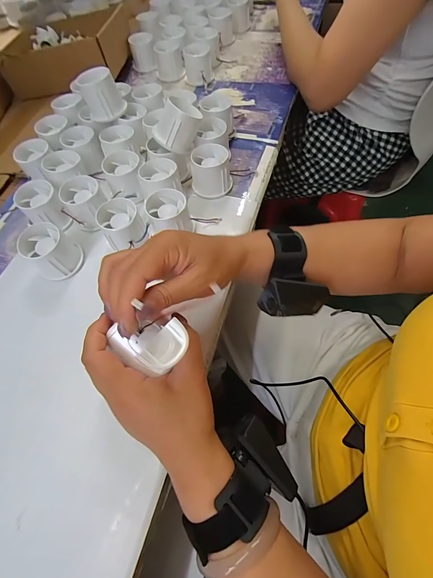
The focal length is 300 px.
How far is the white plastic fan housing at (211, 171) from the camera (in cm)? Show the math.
Endpoints: (211, 143), (211, 199)
Actual span ≈ 7.9 cm
Span in the image = 199 - 143 = 56 px
Depth = focal length · actual span / span in the image = 300 · 7.9 / 56 = 42.3 cm
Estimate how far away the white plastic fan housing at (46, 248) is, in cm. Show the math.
Endpoints: (24, 229), (74, 274)
Actual span ≈ 8.4 cm
Span in the image = √((74 - 24)² + (274 - 229)²) = 67 px
Depth = focal length · actual span / span in the image = 300 · 8.4 / 67 = 37.6 cm
